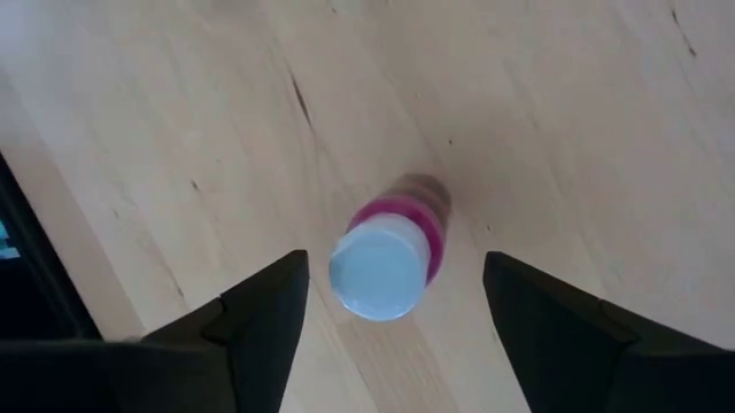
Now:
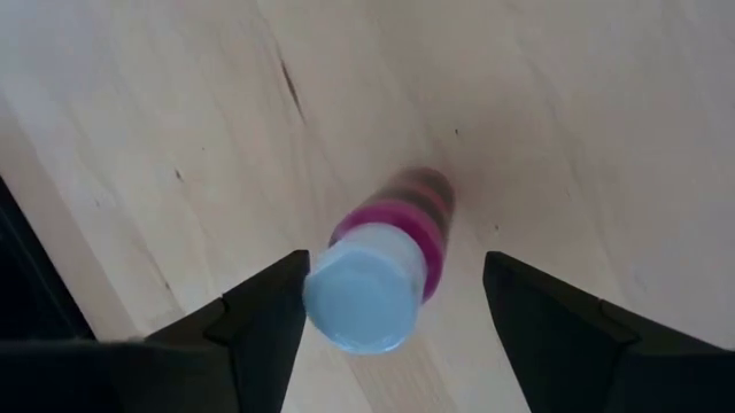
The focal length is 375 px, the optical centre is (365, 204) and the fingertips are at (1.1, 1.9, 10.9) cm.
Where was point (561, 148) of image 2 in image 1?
[544, 157]
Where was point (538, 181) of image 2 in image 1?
[525, 186]
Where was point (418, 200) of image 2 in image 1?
[421, 197]
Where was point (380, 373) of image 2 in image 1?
[381, 368]
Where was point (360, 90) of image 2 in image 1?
[364, 104]
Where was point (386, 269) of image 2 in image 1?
[400, 247]
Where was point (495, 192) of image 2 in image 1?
[487, 196]
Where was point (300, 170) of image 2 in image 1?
[309, 177]
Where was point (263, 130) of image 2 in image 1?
[275, 141]
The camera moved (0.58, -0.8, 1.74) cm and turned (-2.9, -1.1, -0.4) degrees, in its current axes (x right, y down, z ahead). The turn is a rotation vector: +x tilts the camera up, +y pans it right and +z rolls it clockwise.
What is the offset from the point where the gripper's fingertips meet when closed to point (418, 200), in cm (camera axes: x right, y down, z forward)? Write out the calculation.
Same point in image 1: (421, 197)
Lens distortion: small
Without the rotation = (421, 197) rotated by (2.9, 1.1, 0.4) degrees = (429, 178)
Disparity in y = 178 - 200 = -22 px
Pixels from centre = 178 - 204 = -26 px
Depth = (focal length * move down - pixels from centre * move ahead) / disparity = (375 * (-0.8) - (-26) * 1.74) / (-22) = (-300 - (-45.24)) / (-22) = -254.76 / (-22) = 11.6 cm
Right of the camera = (x - centre x) * depth / focal length = (418 - 365) * 11.6 / 375 = 1.6 cm
Down from the camera = (y - centre y) * depth / focal length = (200 - 204) * 11.6 / 375 = -0.1 cm
Offset = (right, down, depth) - fingertips = (1.6, -0.1, 11.6) - (1.1, 1.9, 10.9) = (0.5, -2.0, 0.7) cm
Is that point where the fingertips would close? maybe
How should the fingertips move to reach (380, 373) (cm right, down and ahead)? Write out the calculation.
Same point in image 1: (381, 368)
Lens distortion: small
Without the rotation = (381, 368) rotated by (2.9, 1.1, 0.4) degrees = (387, 346)
Disparity in y = 346 - 373 = -27 px
Pixels from centre = 346 - 204 = 142 px
Depth = (focal length * move down - pixels from centre * move ahead) / disparity = (375 * (-0.8) - 142 * 1.74) / (-27) = (-300 - 247.08) / (-27) = -547.08 / (-27) = 20.3 cm
Right of the camera = (x - centre x) * depth / focal length = (380 - 365) * 20.3 / 375 = 0.8 cm
Down from the camera = (y - centre y) * depth / focal length = (373 - 204) * 20.3 / 375 = 9.1 cm
Offset = (right, down, depth) - fingertips = (0.8, 9.1, 20.3) - (1.1, 1.9, 10.9) = (-0.3, 7.2, 9.4) cm
Is that point where the fingertips would close? no
